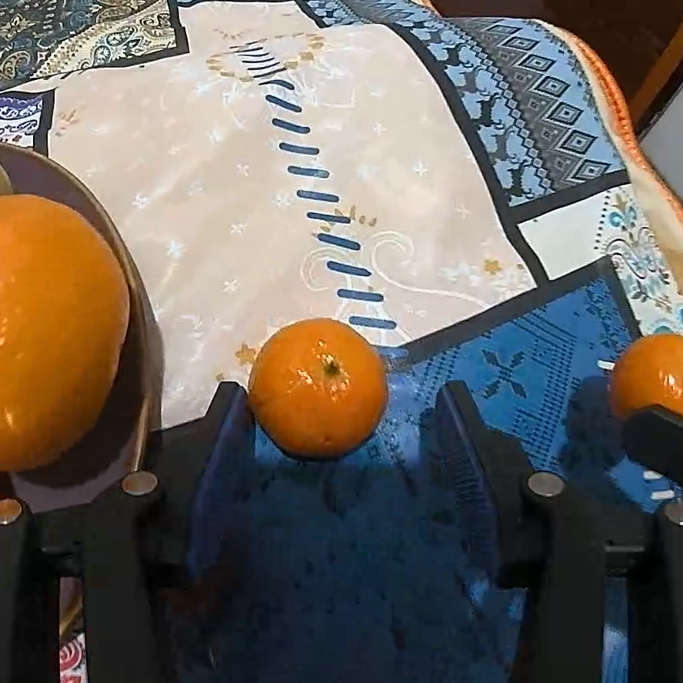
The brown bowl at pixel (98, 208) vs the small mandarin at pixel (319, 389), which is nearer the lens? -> the small mandarin
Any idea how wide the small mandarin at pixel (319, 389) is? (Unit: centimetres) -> 3.5 cm
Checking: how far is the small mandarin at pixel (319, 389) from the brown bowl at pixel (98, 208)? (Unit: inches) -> 3.7 in
